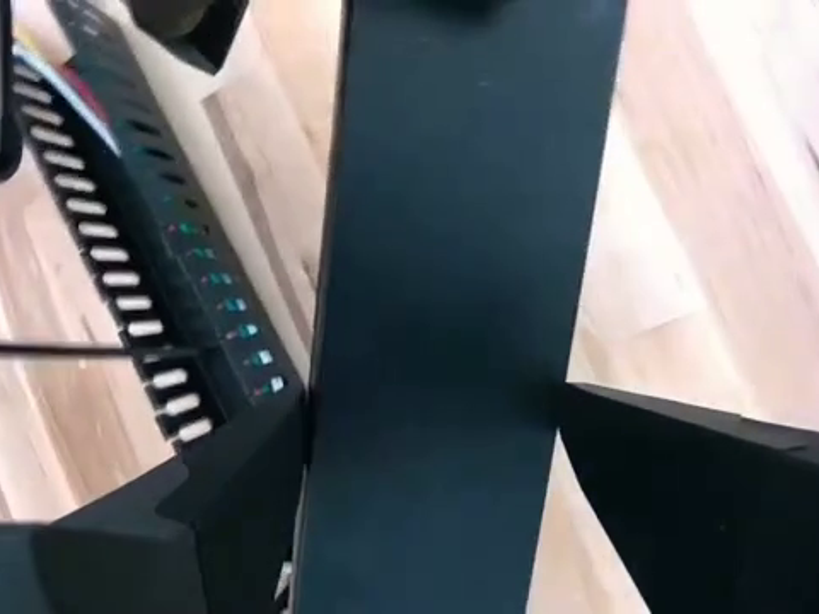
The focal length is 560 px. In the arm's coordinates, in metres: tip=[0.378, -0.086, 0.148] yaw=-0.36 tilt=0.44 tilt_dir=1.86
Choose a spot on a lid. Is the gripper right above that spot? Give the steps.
Lid: pixel (456, 272)
Going straight down, the gripper lands at: (434, 403)
Offset right in the image: about 0.004 m
Offset up in the image: about 0.025 m
Image right, in the arm's axes = (cos(yaw), sin(yaw)) = (cos(-0.36), sin(-0.36)) = (0.936, -0.352)
Image up, in the arm's axes = (-sin(yaw), cos(yaw)) = (0.352, 0.936)
Move = offset right * image right + offset up * image up = 0.004 * (0.936, -0.352) + 0.025 * (0.352, 0.936) = (0.013, 0.022) m
Goal = tip + move = (0.378, -0.086) + (0.013, 0.022) = (0.391, -0.064) m
Distance to move = sqrt(0.013^2 + 0.022^2) = 0.026 m
Lined up (within 0.02 m)? 0.026 >= 0.02, so no
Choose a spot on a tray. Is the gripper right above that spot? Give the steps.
Tray: pixel (149, 292)
Going straight down, the gripper lands at: (434, 403)
Offset right in the image: about -0.174 m
Offset up in the image: about 0.026 m
Image right, in the arm's axes = (cos(yaw), sin(yaw)) = (cos(-0.36), sin(-0.36)) = (0.936, -0.352)
Image up, in the arm's axes = (-sin(yaw), cos(yaw)) = (0.352, 0.936)
Move = offset right * image right + offset up * image up = -0.174 * (0.936, -0.352) + 0.026 * (0.352, 0.936) = (-0.154, 0.086) m
Goal = tip + move = (0.378, -0.086) + (-0.154, 0.086) = (0.224, 0.000) m
Distance to move = sqrt((-0.154)^2 + 0.086^2) = 0.176 m
Lined up (within 0.02 m)? 0.176 >= 0.02, so no
